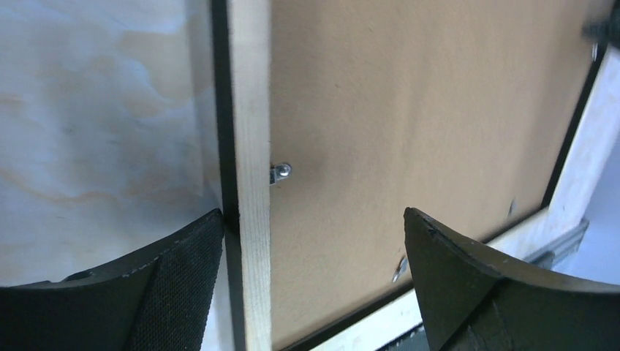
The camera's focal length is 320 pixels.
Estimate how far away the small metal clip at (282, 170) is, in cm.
16.0
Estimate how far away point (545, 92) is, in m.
0.33
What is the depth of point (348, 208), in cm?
20.5
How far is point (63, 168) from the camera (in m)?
0.11
